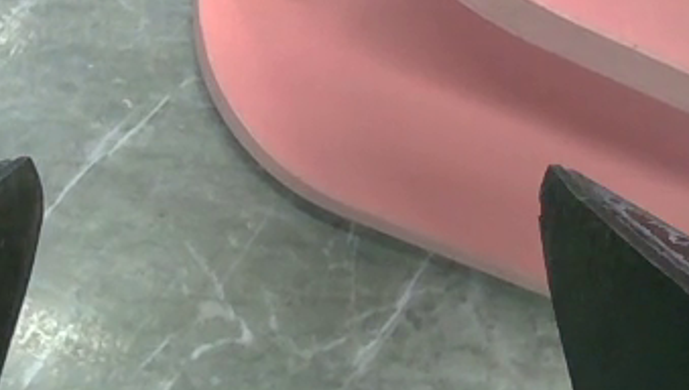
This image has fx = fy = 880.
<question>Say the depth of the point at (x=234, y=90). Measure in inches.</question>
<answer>The depth is 13.5 inches.</answer>
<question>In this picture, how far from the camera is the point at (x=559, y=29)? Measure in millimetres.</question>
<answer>Close to 193 millimetres.</answer>
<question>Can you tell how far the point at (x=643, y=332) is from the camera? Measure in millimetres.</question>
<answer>Approximately 106 millimetres.</answer>
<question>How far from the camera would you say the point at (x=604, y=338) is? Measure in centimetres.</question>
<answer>The depth is 12.1 centimetres.</answer>
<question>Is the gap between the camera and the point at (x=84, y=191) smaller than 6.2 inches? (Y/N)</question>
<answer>N</answer>
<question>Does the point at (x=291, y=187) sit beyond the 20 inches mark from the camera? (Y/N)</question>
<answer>N</answer>
